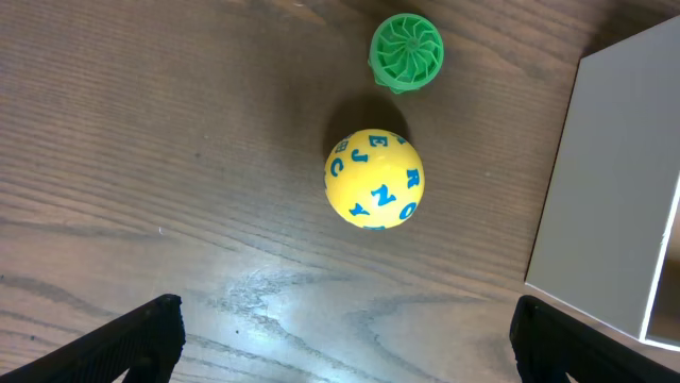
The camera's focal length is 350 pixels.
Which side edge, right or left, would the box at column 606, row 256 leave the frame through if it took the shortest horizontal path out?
right

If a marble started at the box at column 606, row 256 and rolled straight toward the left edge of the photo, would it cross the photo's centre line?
yes

